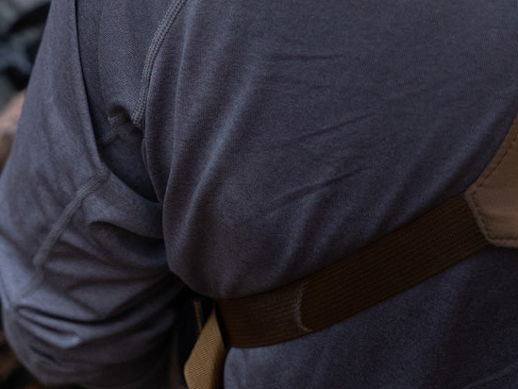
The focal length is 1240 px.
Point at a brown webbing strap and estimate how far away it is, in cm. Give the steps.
Location: (356, 279)
Edges: (225, 339), (476, 226)
Apparent span = sqrt((476 - 225)^2 + (339 - 226)^2) = 275 px
Actual span ≈ 17.0 cm
Depth = focal length * actual span / apparent span = 1240 * 17.0 / 275 = 76.7 cm
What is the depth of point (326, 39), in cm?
68.5
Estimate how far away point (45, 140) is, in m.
0.85
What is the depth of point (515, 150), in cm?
69.2
